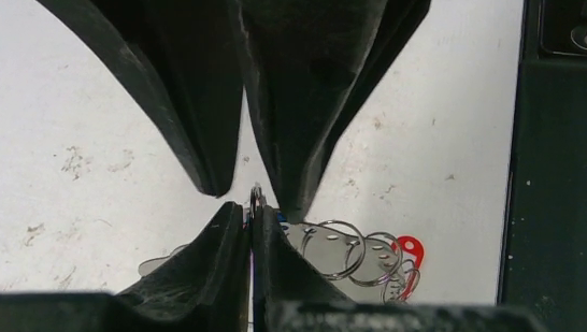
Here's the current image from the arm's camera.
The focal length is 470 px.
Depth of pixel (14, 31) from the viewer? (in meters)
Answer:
roughly 0.514 m
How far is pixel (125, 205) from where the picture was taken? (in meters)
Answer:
roughly 0.373 m
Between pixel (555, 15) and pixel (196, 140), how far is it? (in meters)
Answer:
roughly 0.385 m
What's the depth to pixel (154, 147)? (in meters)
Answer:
roughly 0.399 m
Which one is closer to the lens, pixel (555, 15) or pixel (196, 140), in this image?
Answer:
pixel (196, 140)
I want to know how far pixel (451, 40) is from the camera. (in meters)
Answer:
roughly 0.410 m
